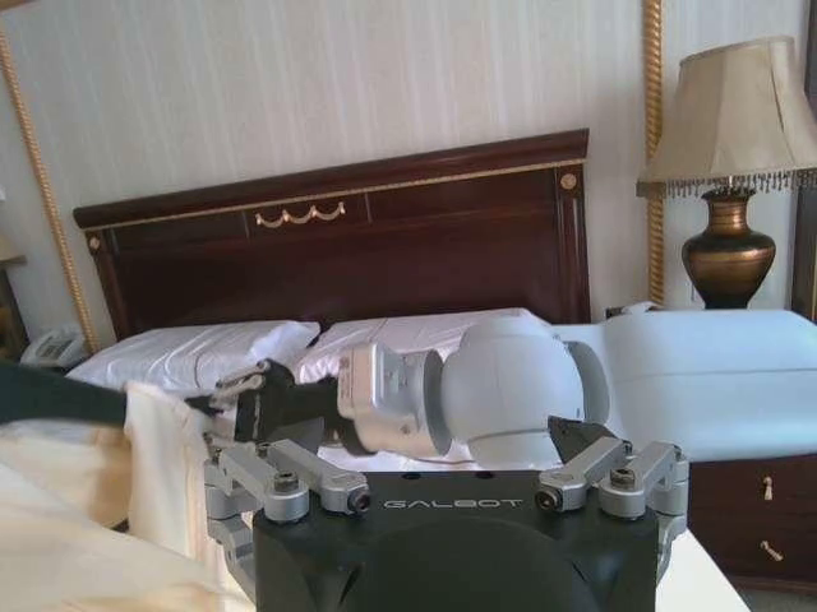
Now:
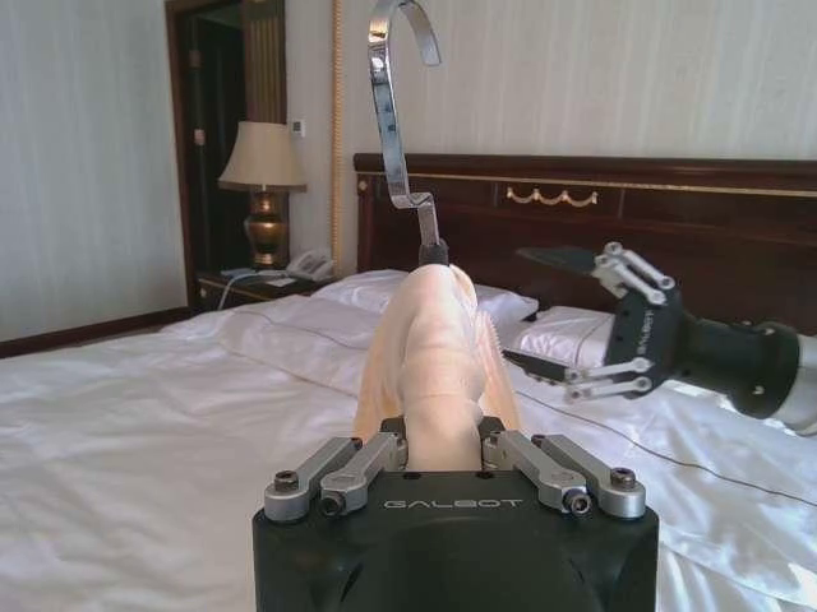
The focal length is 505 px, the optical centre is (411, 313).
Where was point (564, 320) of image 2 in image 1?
[342, 337]
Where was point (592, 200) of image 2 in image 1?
[341, 211]
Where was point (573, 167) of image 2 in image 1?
[314, 181]
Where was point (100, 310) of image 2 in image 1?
out of view
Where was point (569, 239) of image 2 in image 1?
[331, 253]
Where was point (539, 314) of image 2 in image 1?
[321, 336]
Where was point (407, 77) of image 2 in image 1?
[114, 110]
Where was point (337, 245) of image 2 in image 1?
[86, 315]
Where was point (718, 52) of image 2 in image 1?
[411, 52]
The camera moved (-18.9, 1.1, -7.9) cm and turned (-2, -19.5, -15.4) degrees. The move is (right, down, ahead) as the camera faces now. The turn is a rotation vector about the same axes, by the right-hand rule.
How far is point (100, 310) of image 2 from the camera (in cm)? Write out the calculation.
In image 1: out of view, so can't triangulate
Estimated depth ≈ 329.1 cm
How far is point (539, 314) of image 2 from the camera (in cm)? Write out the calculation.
In image 1: (321, 336)
Lens distortion: small
With the camera's turn undone = (321, 336) rotated by (2, 19.5, 15.4) degrees = (492, 317)
Disparity in x = 492 - 539 = -47 px
Pixels from centre = 492 - 411 = 81 px
Depth = (focal length · move right - pixels from centre · move ahead) / disparity = (505 · (-18.9) - 81 · (-7.9)) / (-47) = (-9544.5 - (-639.9)) / (-47) = -8904.6 / (-47) = 189.5 cm
